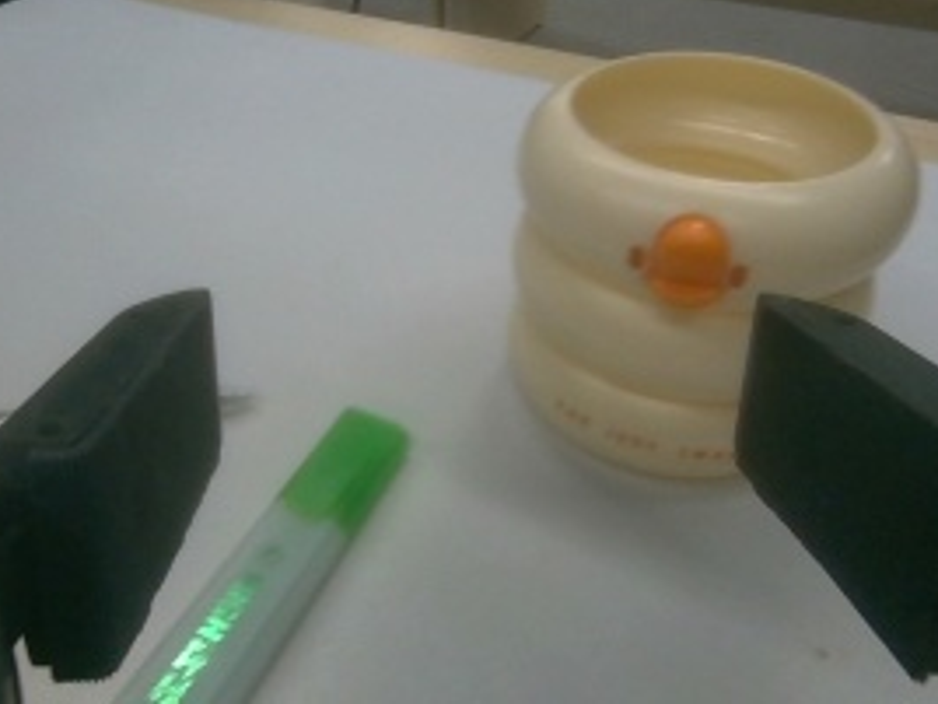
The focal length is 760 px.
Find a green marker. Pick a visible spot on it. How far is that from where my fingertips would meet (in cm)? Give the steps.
Where the fingertips would meet: at (468, 342), depth ≈ 11.2 cm
Green marker: at (211, 660), depth ≈ 17.8 cm
Forward = object depth − fingertip depth = 17.8 − 11.2 = 6.6 cm
Right of the fingertips ≈ -5.5 cm
Down from the fingertips ≈ 8.0 cm
Straight-line distance = √(forward² + right² + down²) = √(6.6² + (-5.5)² + 8.0²) = 11.7 cm
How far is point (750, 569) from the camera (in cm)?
20.6
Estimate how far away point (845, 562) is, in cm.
8.1
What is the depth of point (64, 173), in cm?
38.7
